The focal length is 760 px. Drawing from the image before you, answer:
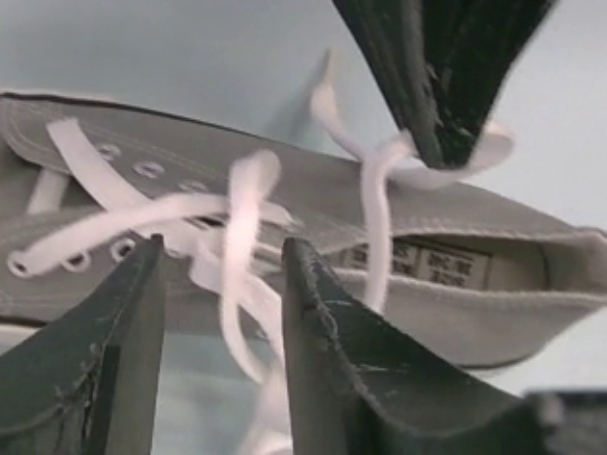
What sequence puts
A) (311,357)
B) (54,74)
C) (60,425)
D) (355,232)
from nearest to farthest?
(60,425) < (311,357) < (355,232) < (54,74)

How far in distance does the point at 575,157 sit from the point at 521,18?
13.6cm

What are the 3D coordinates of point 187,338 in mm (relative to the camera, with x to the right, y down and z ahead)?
(-43, 40, 275)

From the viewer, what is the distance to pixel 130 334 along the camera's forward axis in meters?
0.100

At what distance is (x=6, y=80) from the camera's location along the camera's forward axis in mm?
287

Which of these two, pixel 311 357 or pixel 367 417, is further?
pixel 311 357

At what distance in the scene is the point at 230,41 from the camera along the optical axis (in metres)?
0.299

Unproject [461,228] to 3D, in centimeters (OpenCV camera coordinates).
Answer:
(4.6, 0.0, 23.0)

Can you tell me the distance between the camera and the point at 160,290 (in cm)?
14.4

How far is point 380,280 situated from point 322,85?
108 mm

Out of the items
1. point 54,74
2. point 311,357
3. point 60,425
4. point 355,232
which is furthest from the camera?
point 54,74

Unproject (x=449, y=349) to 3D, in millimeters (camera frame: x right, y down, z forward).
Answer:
(44, 37, 240)

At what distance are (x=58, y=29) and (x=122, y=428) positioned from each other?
238 millimetres

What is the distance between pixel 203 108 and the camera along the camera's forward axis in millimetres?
293

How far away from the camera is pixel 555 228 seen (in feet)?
0.741

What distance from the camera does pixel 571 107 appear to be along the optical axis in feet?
1.011

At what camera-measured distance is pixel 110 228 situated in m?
0.212

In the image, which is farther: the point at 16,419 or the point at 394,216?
the point at 394,216

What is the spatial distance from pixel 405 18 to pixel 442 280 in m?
0.132

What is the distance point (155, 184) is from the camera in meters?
0.226

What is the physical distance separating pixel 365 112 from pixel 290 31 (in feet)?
0.149

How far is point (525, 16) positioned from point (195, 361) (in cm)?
16.4
